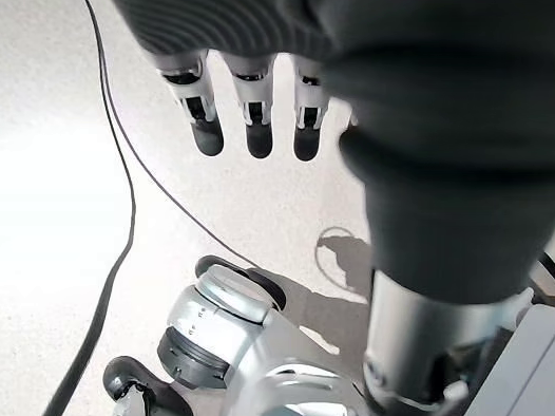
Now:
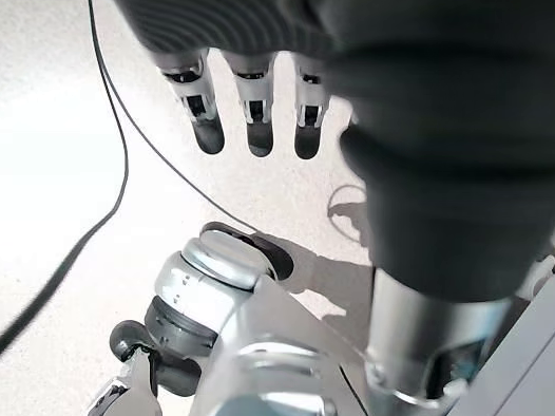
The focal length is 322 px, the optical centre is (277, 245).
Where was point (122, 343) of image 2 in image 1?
[117, 380]
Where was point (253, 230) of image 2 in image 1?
[250, 264]
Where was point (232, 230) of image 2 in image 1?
[229, 264]
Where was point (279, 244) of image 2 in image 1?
[272, 279]
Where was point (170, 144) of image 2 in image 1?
[169, 183]
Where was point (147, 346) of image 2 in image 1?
[141, 384]
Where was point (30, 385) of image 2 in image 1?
out of view
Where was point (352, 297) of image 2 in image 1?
[344, 333]
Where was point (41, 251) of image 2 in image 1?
[36, 287]
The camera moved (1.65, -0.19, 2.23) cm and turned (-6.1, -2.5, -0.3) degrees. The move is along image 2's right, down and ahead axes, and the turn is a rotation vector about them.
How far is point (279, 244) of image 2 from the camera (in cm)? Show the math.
Match in image 1: (272, 279)
Lens distortion: small
Without the rotation = (272, 279) rotated by (6.1, 2.5, 0.3) degrees = (286, 245)
Parallax in x = 286 - 279 = 7 px, too small to triangulate
Depth by eye ≈ 68.9 cm
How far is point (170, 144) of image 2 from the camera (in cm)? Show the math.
Match in image 1: (169, 183)
Lens distortion: small
Without the rotation = (169, 183) rotated by (6.1, 2.5, 0.3) degrees = (182, 147)
Parallax in x = 182 - 170 = 12 px
Pixels from centre = 182 - 277 = -95 px
Depth = (focal length * move right - pixels from centre * move ahead) / parallax = (322 * 1.65 - (-95) * 2.23) / 12 = (531.3 - (-211.85)) / 12 = 743.15 / 12 = 61.9 cm
